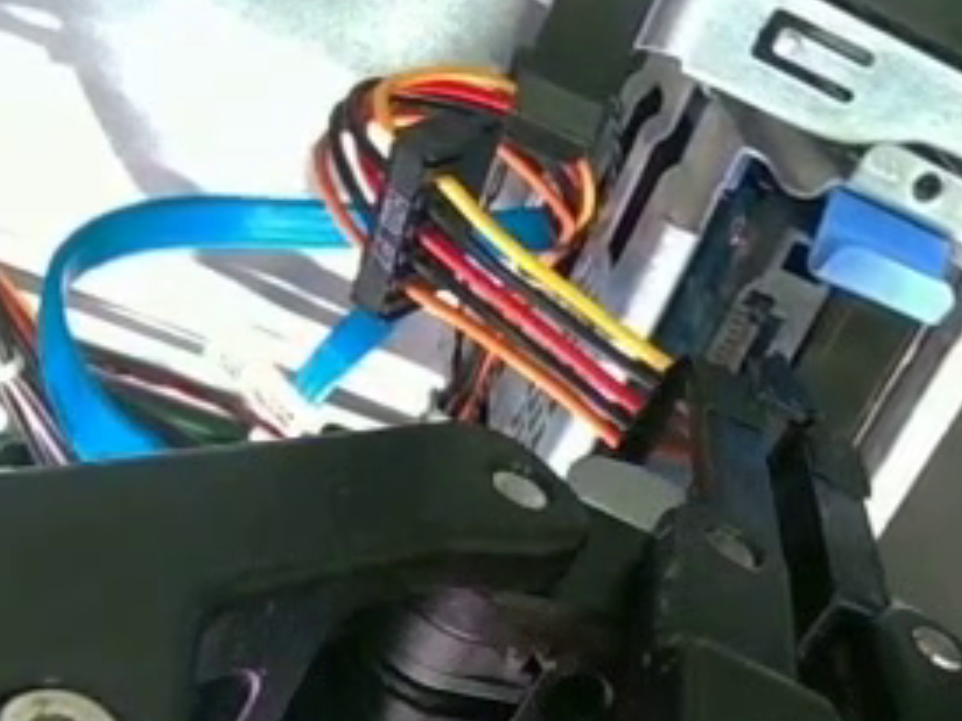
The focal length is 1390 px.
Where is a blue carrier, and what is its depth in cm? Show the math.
Location: (879, 250)
Opposite edges: (814, 226), (951, 287)
Size in the image = sqrt((951 - 814)^2 + (287 - 226)^2) = 150 px
True size: about 1.7 cm
Distance from the camera = focal length * true size / size in the image = 1390 * 1.7 / 150 = 15.8 cm
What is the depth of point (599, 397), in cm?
16.1
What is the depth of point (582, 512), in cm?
11.6
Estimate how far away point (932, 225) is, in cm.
16.0
